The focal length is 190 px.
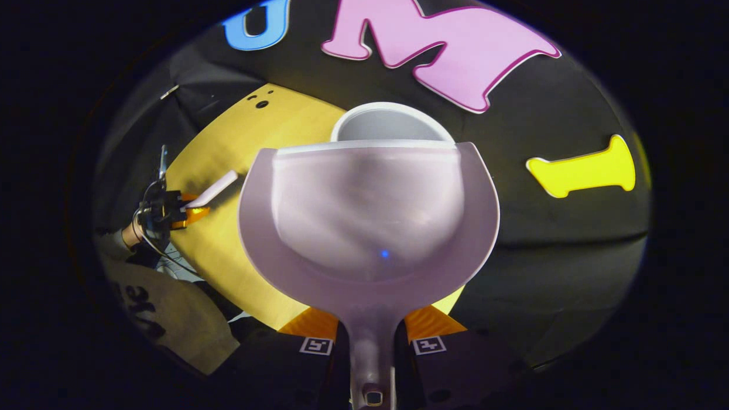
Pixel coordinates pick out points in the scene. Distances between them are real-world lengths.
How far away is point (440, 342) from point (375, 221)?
4.62 inches

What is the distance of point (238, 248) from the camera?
0.386 meters

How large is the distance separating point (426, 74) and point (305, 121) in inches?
15.46

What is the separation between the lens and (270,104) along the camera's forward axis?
0.516 meters

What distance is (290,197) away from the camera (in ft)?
0.520

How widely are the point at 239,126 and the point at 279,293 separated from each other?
1.933 ft

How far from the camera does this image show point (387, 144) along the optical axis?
0.159 m

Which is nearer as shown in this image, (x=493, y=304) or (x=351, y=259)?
(x=351, y=259)

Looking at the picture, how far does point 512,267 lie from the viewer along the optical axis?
21.01 inches

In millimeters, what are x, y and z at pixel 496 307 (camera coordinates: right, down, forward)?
(533, 469, 507)

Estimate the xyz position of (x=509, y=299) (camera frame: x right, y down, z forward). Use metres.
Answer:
(0.571, 0.420, 0.481)

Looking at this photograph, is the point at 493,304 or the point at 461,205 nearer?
the point at 461,205

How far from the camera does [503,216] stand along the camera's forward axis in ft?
1.697

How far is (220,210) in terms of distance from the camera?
0.402 metres

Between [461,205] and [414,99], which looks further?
[414,99]

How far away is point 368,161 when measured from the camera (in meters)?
0.161

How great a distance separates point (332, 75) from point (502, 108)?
0.404 metres

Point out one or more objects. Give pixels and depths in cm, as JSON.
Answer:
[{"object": "bin", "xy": [390, 115], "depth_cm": 33.7}, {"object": "translucent lilac dustpan", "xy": [367, 229], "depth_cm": 15.7}]
